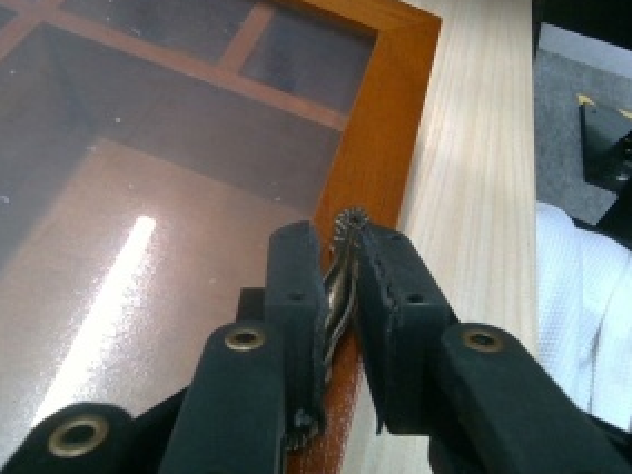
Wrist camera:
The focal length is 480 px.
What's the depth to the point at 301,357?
Its depth is about 8.0cm.

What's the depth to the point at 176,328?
Its depth is about 15.1cm.

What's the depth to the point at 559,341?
Its depth is about 28.7cm.

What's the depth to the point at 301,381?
Its depth is about 8.1cm.

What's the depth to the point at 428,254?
Its depth is about 20.6cm.

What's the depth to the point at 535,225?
Its depth is about 23.1cm.

